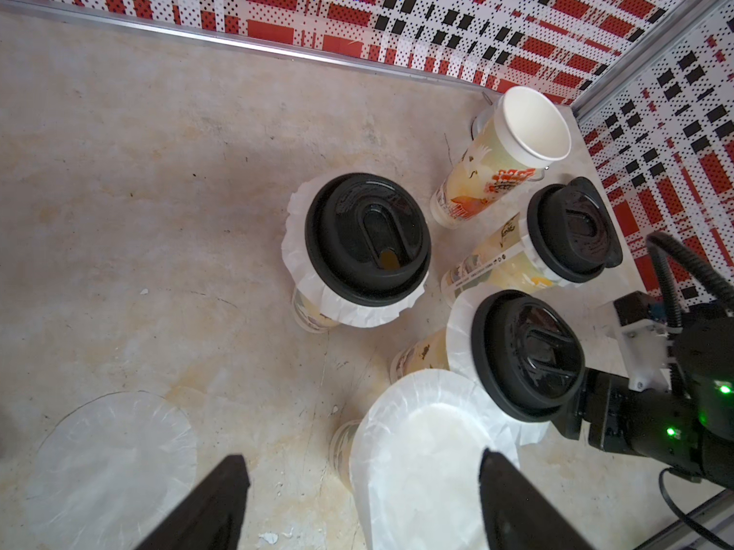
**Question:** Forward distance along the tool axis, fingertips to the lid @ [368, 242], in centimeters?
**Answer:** 12.9 centimeters

